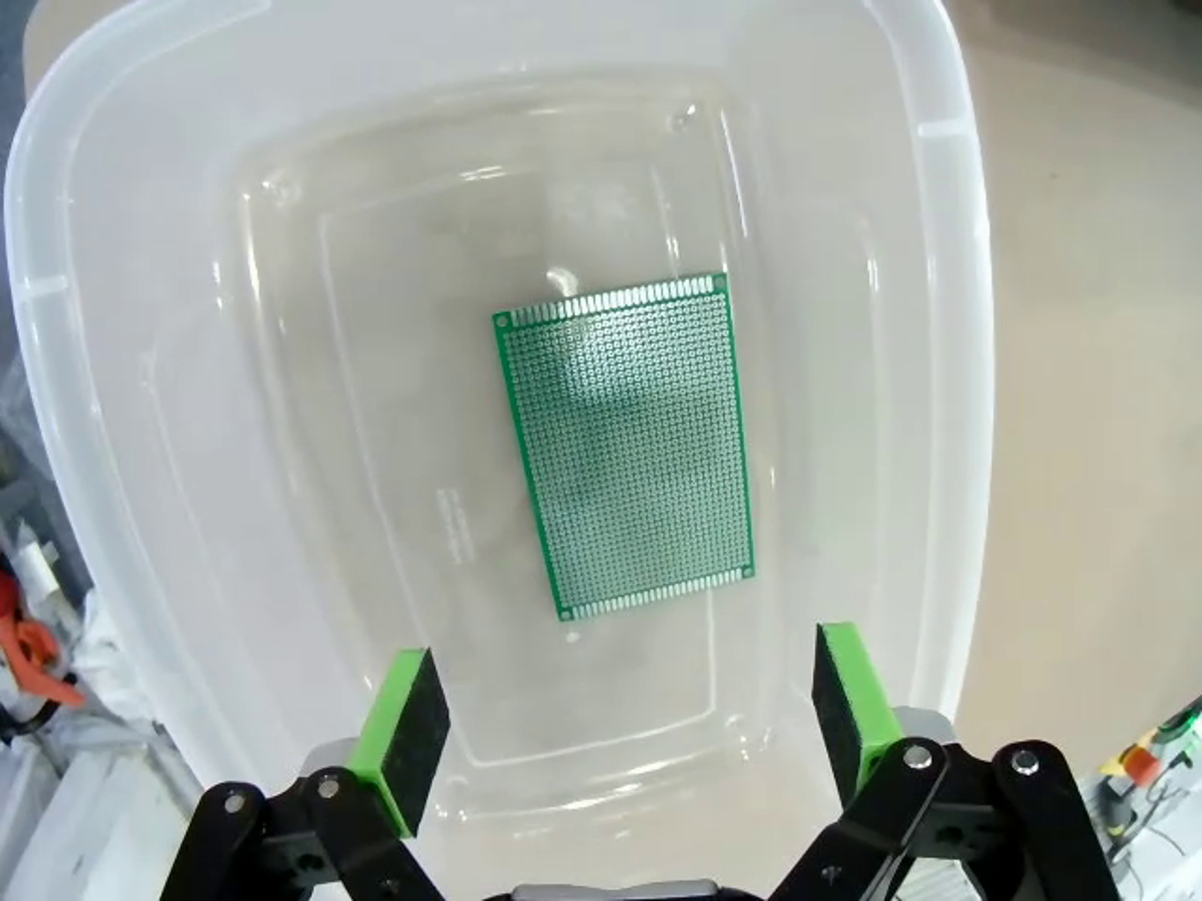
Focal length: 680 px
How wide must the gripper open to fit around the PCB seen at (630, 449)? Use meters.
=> 0.080
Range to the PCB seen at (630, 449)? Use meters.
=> 0.242
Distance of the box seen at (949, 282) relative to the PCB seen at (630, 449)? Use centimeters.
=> 12.9
